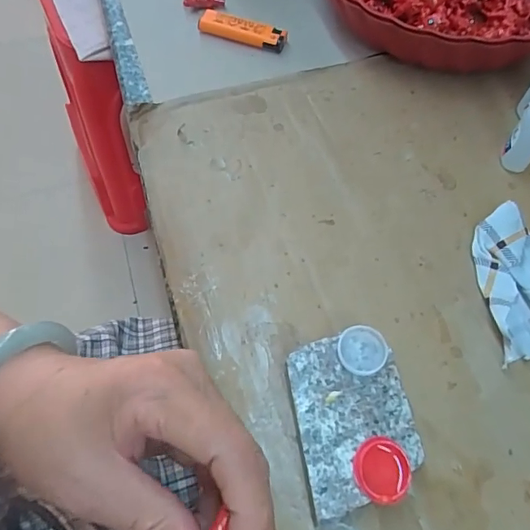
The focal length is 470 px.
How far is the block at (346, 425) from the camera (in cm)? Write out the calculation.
Opposite edges: (329, 337), (365, 505)
Real span: about 9.3 cm
Span in the image = sqrt((365 - 329)^2 + (505 - 337)^2) = 172 px
Depth = focal length * real span / span in the image = 470 * 9.3 / 172 = 25.4 cm
